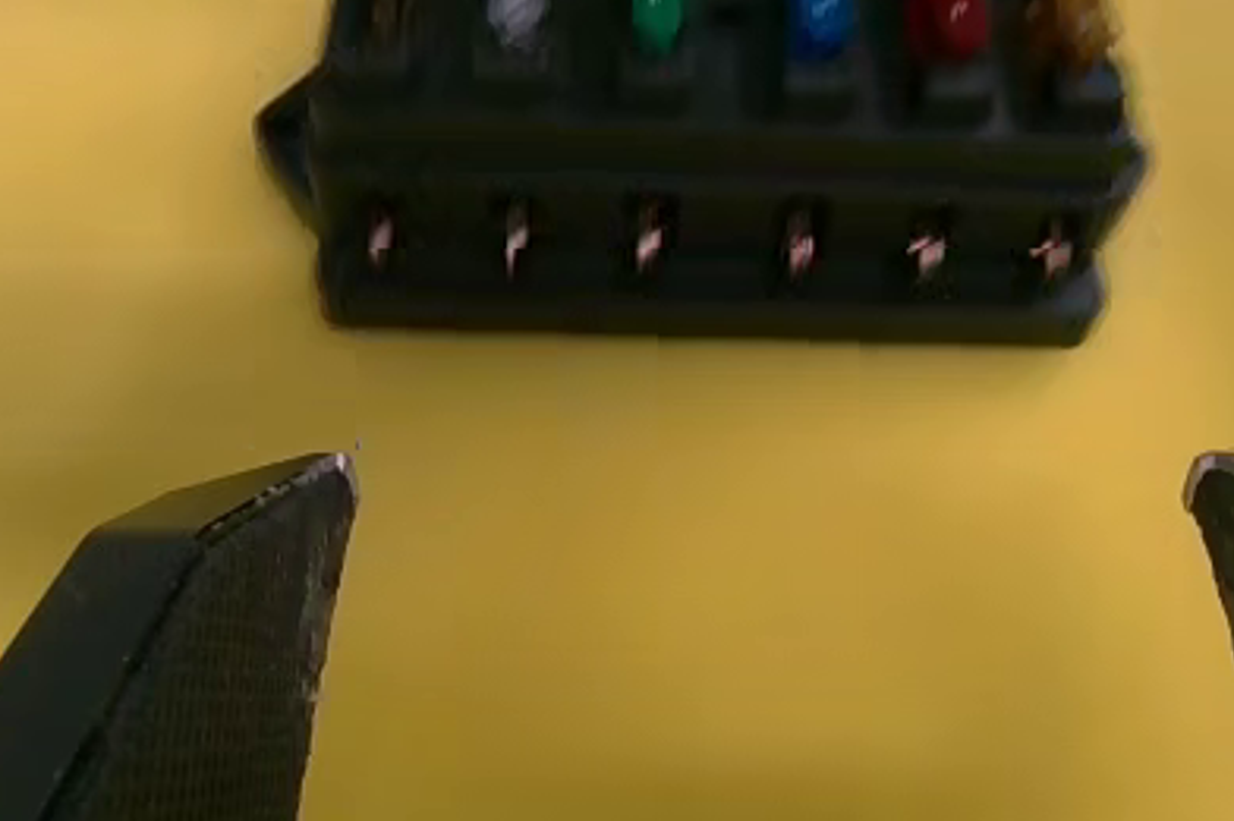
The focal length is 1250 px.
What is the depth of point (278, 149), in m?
0.153
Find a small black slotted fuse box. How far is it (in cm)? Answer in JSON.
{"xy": [794, 124], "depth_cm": 13.0}
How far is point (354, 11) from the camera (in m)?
0.134
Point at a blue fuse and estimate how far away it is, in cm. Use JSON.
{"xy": [823, 7], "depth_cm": 13.1}
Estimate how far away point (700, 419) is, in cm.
14.2
